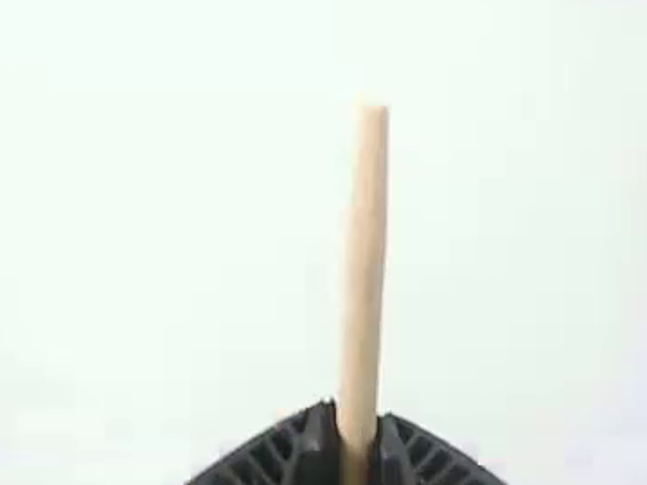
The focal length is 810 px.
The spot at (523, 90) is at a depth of 43.0 centimetres.
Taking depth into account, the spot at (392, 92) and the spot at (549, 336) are 17.4 centimetres apart.
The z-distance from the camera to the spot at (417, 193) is 47.3 centimetres.
